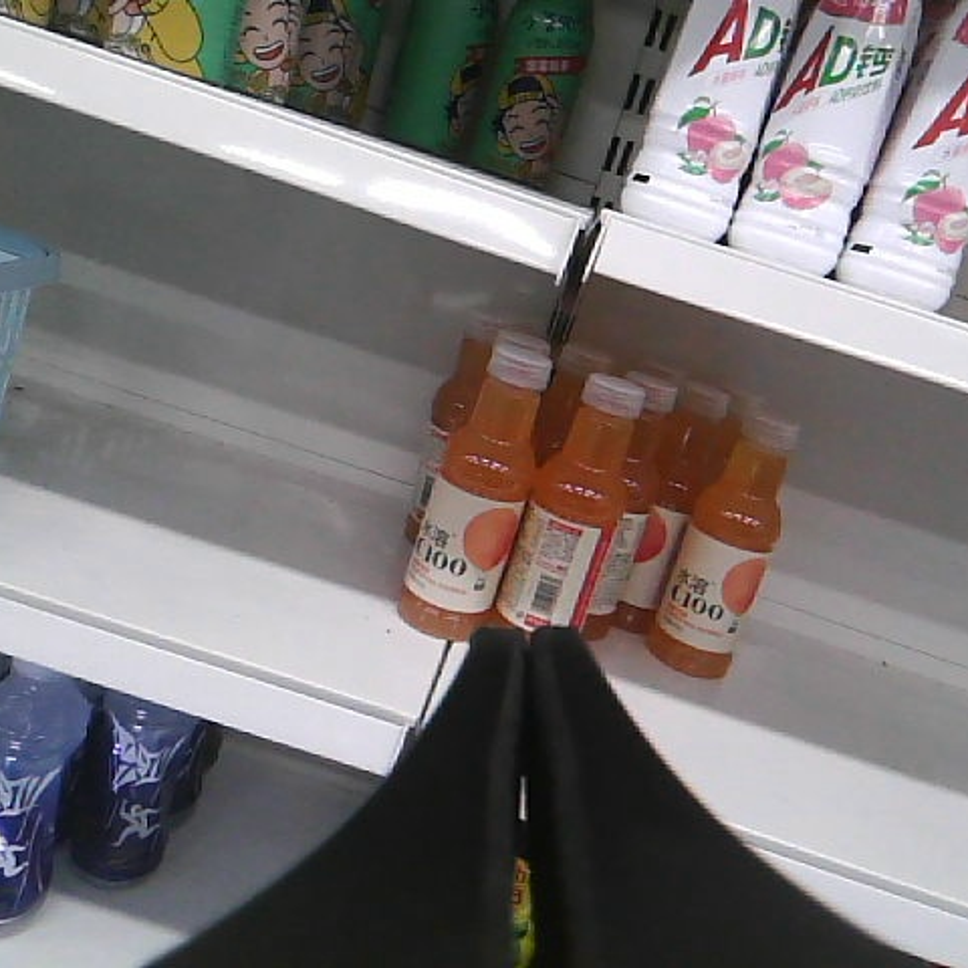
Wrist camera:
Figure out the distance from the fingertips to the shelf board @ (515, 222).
~38.5 cm
